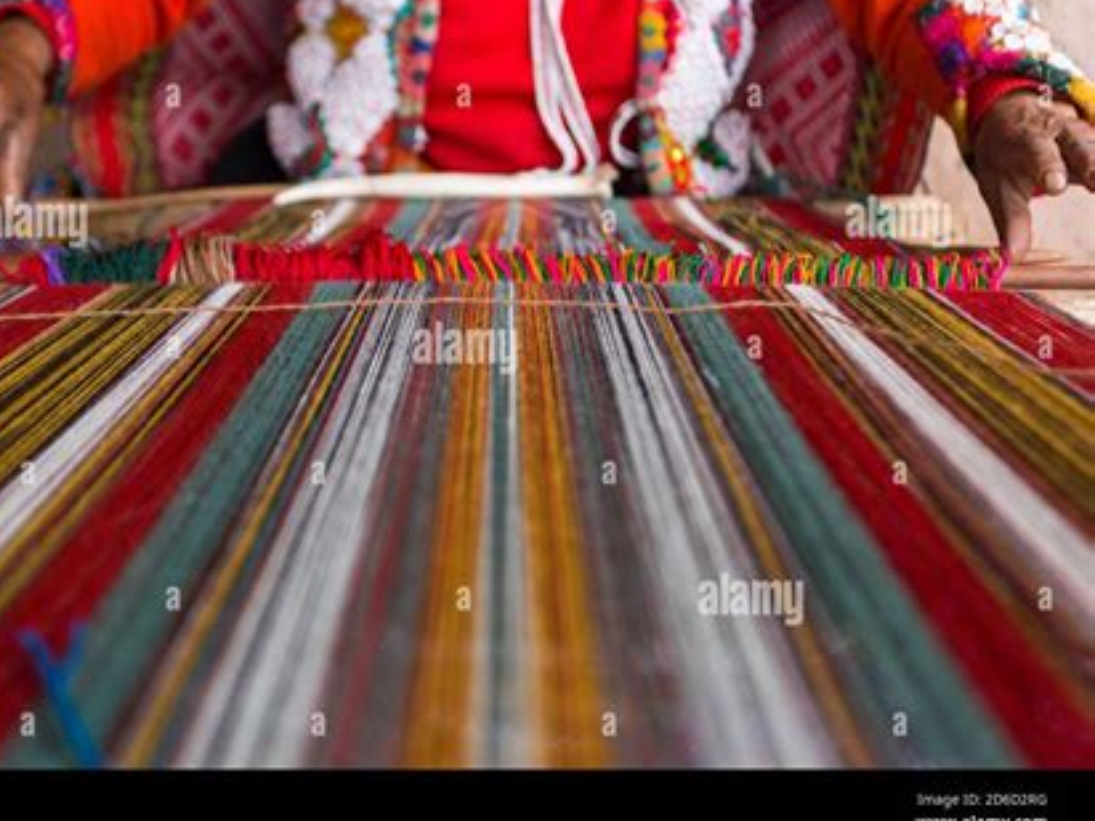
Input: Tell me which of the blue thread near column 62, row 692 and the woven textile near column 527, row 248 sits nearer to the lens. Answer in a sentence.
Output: Depth-wise, of the blue thread near column 62, row 692 and the woven textile near column 527, row 248, the nearer is the blue thread.
